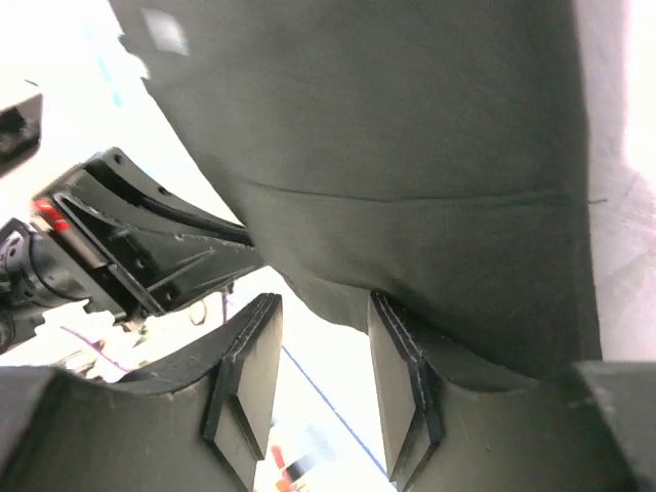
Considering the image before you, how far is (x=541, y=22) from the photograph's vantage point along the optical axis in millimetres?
68

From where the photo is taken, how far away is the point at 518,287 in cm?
10.1

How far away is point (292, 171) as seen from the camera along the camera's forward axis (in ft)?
0.436

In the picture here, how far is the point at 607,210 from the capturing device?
3.28 inches

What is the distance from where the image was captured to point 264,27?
0.106m

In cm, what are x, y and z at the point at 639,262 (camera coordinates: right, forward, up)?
(6.5, 8.2, -0.4)

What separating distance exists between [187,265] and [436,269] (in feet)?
0.566

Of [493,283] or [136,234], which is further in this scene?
[136,234]

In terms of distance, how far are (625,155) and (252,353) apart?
86mm

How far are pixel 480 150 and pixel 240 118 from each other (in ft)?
0.270

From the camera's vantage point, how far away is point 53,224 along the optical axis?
21.7 cm

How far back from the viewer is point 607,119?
0.076 meters

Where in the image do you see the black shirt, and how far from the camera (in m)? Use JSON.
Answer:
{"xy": [410, 154], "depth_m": 0.100}

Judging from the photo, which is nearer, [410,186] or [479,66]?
[479,66]

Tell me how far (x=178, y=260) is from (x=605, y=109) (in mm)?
221

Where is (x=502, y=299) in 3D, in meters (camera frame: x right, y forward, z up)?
(0.047, 0.106, -0.015)

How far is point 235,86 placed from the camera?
12.9 centimetres

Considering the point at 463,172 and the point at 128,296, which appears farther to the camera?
the point at 128,296
